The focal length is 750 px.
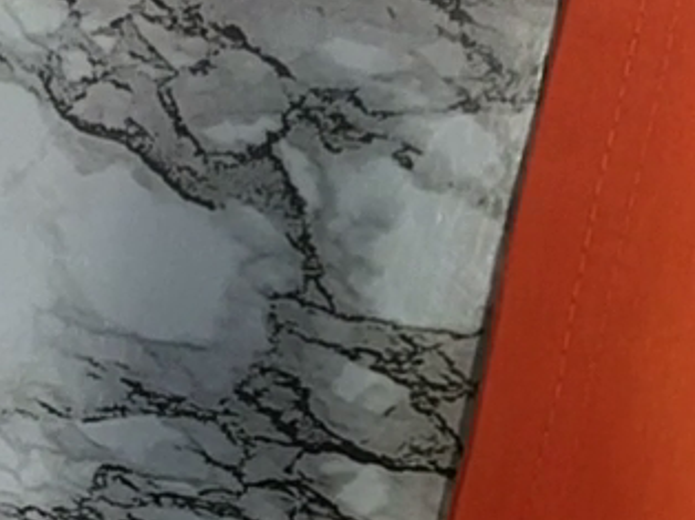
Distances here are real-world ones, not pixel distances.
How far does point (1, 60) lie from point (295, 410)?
0.255 feet

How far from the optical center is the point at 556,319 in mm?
109

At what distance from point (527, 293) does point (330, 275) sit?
0.098 ft

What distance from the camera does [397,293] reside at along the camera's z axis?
0.371 feet

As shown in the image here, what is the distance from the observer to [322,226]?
11.4cm

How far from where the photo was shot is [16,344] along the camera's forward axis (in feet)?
0.39

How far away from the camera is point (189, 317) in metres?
0.12

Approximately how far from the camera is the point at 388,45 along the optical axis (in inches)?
4.42

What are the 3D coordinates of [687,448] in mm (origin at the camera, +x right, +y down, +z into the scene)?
(54, 30, 107)

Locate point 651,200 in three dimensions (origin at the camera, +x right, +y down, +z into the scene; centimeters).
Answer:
(4.6, -1.0, 10.8)

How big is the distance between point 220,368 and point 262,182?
0.096 feet

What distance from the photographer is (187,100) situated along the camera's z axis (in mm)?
115

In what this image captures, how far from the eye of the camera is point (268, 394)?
11.5 centimetres

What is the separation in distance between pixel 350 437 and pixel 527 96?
5.9 cm

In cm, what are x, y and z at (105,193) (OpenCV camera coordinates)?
(-3.9, -1.1, 11.7)

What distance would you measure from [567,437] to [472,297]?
0.03 metres

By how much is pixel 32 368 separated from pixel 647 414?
0.10m

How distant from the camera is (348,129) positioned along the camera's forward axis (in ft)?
0.37
